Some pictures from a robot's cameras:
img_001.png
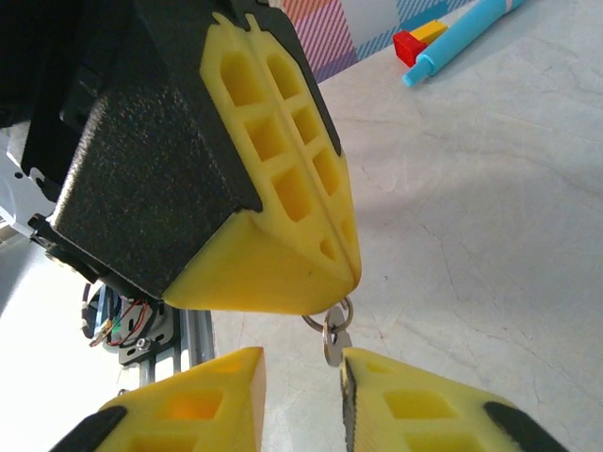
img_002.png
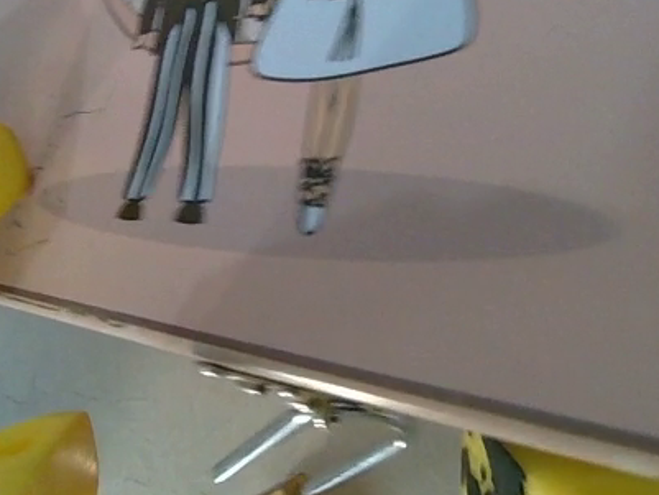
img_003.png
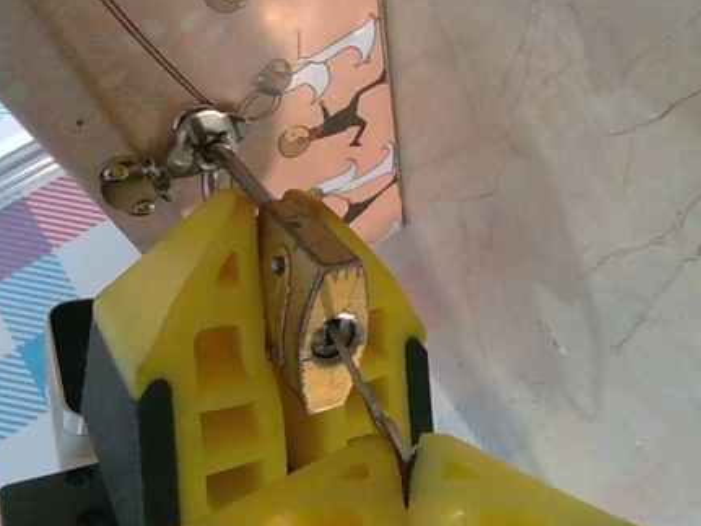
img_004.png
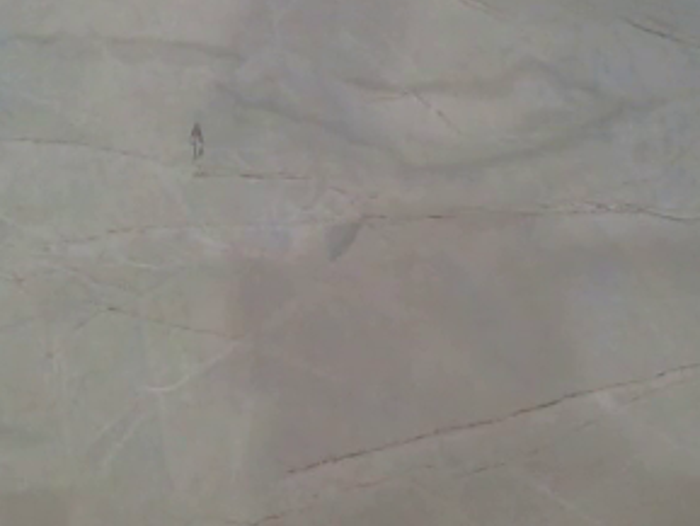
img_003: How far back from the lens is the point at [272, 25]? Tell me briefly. The camera is 14.6 centimetres from the point at [272, 25].
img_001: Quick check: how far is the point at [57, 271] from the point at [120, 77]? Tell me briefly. I'd say 60.6 centimetres.
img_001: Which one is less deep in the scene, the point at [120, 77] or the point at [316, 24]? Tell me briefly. That would be the point at [120, 77].
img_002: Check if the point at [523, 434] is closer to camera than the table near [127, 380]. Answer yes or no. yes
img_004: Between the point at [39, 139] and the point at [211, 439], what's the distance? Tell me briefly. About 8.5 centimetres apart.
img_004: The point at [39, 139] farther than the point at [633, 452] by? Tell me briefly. Depth difference is 4.3 centimetres.
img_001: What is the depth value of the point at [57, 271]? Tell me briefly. Estimated at 55.6 centimetres.
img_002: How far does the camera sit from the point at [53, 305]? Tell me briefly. I'd say 11.5 centimetres.
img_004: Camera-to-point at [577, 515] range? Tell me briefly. 15.6 centimetres from the camera.
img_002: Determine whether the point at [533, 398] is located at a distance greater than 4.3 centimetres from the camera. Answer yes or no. yes
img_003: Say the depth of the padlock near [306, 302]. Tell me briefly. It's roughly 10.4 centimetres from the lens.
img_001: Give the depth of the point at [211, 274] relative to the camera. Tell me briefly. About 7.2 centimetres from the camera.
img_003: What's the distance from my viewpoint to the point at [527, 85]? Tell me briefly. The point at [527, 85] sits about 12.3 centimetres away.
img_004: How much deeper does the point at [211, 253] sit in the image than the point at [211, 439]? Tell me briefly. About 2.6 centimetres.
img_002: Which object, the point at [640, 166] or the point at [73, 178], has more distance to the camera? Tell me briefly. The point at [73, 178] is the more distant one.
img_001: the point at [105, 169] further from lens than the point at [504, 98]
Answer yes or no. no
